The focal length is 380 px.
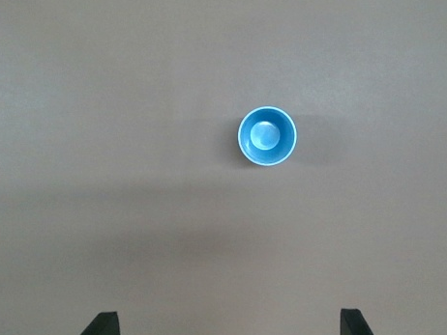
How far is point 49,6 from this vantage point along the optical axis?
61.1 cm

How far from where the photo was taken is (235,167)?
1.995 feet

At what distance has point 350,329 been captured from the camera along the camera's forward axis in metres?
0.127

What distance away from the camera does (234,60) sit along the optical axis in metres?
0.590

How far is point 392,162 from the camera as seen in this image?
0.580 meters

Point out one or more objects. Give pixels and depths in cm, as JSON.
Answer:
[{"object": "cup", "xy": [268, 135], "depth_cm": 59.2}]

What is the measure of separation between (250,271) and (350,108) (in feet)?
1.032

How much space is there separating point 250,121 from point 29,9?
1.273 ft

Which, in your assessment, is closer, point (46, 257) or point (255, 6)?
point (255, 6)

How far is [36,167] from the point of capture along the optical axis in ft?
2.105

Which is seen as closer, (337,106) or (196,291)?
(337,106)

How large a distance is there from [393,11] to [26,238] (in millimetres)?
700

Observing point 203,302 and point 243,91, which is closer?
point 243,91

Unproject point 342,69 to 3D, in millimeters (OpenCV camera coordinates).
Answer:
(186, -154, 573)

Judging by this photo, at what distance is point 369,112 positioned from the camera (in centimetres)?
57.6

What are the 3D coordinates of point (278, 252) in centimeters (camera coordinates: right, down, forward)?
(9.2, 14.2, 61.6)

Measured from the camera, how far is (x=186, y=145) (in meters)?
0.612

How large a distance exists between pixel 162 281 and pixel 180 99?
306 mm
